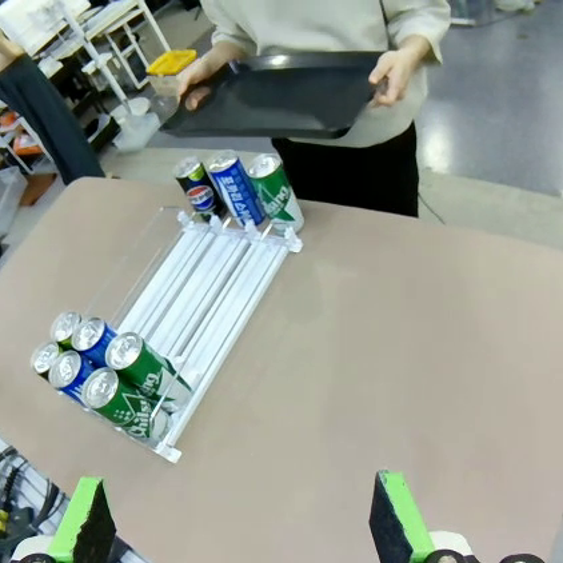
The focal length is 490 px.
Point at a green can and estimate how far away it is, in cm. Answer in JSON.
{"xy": [270, 180], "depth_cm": 67.3}
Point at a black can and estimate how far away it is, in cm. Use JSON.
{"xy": [190, 172], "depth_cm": 76.2}
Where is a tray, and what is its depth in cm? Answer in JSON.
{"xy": [296, 94], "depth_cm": 71.3}
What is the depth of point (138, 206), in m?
0.971
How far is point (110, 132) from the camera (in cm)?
292.3
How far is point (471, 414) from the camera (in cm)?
51.5
